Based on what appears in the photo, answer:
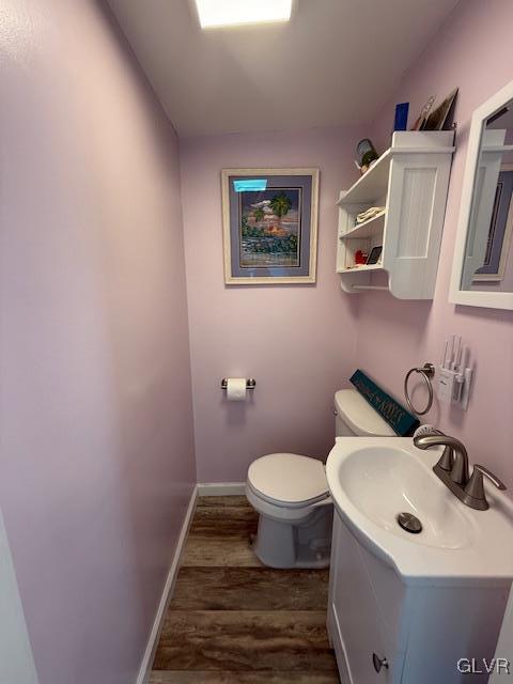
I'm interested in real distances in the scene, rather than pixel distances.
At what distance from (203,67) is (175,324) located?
3.57ft

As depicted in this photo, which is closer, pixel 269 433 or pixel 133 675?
pixel 133 675

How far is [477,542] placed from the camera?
0.61m

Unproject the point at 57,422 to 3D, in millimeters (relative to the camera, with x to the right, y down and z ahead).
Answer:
(-439, 178, 597)

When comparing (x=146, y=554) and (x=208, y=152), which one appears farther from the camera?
(x=208, y=152)

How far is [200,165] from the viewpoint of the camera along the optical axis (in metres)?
1.53

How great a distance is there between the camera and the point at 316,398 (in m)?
1.81

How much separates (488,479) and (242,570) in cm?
132

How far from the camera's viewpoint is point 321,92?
122 cm

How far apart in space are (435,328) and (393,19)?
103cm

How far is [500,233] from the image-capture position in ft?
2.42

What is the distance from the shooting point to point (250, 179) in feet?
5.02

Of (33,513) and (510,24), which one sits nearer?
(33,513)

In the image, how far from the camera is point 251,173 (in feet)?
4.97

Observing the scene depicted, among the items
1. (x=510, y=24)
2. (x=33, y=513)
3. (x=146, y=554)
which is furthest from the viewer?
(x=146, y=554)

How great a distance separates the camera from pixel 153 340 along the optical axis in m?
1.16

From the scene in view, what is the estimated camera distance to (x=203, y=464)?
192 centimetres

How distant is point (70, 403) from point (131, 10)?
3.93 ft

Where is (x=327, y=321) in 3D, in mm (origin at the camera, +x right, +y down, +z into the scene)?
(446, -131, 1700)

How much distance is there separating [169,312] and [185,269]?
0.40 meters

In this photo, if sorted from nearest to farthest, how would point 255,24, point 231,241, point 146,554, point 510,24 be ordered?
point 510,24
point 255,24
point 146,554
point 231,241

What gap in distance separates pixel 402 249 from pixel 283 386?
1086 millimetres

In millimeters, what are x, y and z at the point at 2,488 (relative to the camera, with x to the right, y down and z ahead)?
(-435, 252, 464)
